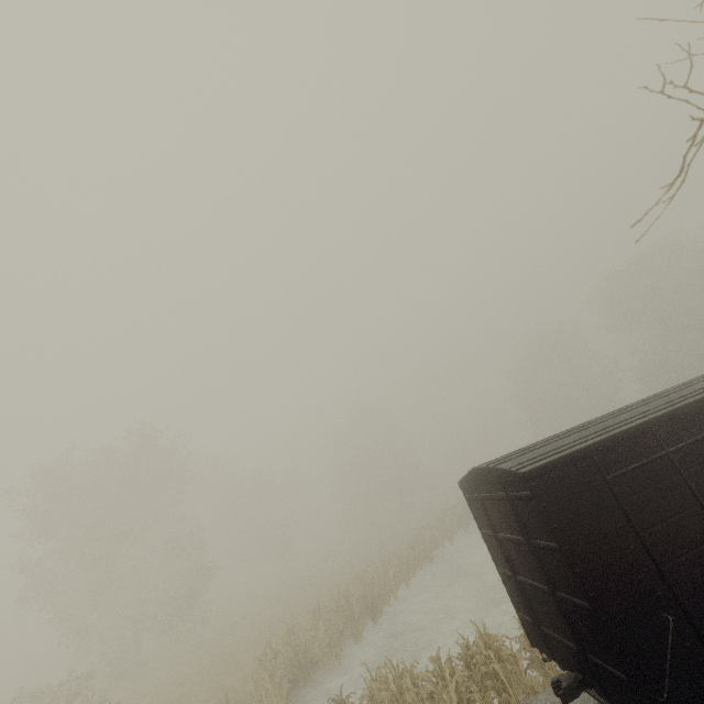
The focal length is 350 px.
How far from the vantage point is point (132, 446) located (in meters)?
28.6

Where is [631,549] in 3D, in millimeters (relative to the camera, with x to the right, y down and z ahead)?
(4483, 3162, 5637)

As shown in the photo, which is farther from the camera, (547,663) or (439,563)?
(439,563)

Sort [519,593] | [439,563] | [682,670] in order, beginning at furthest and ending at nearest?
[439,563] > [519,593] > [682,670]

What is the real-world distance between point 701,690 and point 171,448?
113ft

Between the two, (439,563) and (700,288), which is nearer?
(439,563)

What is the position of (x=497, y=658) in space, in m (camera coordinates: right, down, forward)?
(3.37, 7.08, 8.14)

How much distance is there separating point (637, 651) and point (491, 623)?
36.7ft

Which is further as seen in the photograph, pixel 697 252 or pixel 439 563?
pixel 697 252

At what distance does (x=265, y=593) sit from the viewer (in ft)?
114

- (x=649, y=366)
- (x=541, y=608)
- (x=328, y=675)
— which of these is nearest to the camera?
(x=541, y=608)

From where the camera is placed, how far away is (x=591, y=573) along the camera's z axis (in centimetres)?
548

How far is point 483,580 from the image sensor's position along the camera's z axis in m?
18.8

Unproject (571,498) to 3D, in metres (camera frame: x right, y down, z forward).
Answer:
(3.67, 2.46, 5.89)

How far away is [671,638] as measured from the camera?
5082 millimetres

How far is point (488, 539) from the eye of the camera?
27.7 feet

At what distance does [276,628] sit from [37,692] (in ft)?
40.3

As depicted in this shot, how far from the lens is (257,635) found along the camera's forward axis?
23.0 metres
